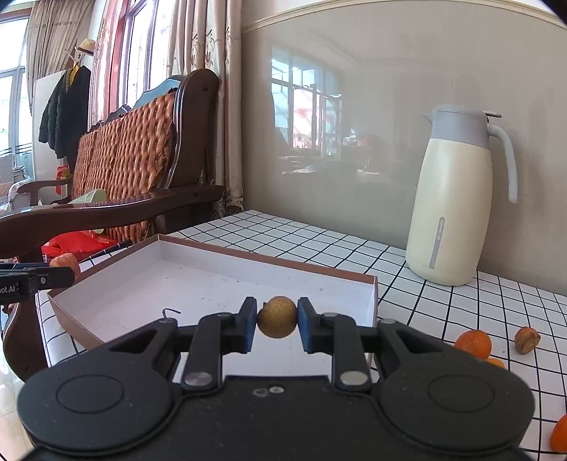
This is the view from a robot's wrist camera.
(1) What's the as-the-crow-flies distance from the point at (104, 110) to the small yellowish round fruit at (276, 316) (cm)?
Solution: 207.0 cm
(2) Is the point at (159, 211) nearer to the camera than the small yellowish round fruit at (276, 316), or the other way round?
Solution: the small yellowish round fruit at (276, 316)
(3) What's the depth of the point at (167, 334) in this frame (cm)?
Solution: 7.7 cm
(4) Check: the point at (169, 92) nearer than 30 cm to camera?
Solution: nope
(5) Is it the point at (104, 110) or the point at (197, 276) that's farther from the camera?
Solution: the point at (104, 110)
